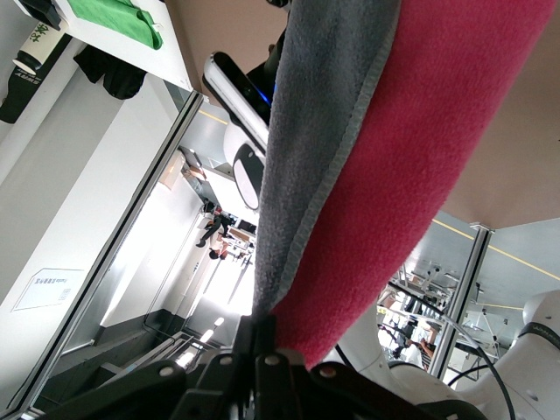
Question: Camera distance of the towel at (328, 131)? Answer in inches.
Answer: 6.1 inches

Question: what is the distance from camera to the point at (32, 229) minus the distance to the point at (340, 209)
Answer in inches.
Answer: 81.2 inches

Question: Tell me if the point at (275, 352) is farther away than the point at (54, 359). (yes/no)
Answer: no

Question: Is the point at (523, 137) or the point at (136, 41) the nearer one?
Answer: the point at (523, 137)

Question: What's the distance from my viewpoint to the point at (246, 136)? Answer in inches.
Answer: 14.6 inches

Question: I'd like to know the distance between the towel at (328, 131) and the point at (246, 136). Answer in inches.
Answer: 9.0 inches

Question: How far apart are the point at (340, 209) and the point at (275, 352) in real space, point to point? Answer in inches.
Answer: 2.7 inches

